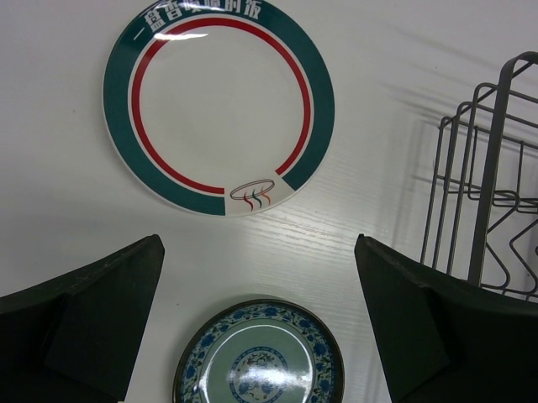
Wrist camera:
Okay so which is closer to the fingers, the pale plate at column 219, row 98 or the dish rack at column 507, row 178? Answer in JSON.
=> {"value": "pale plate"}
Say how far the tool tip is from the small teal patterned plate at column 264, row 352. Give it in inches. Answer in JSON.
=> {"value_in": 7.3}
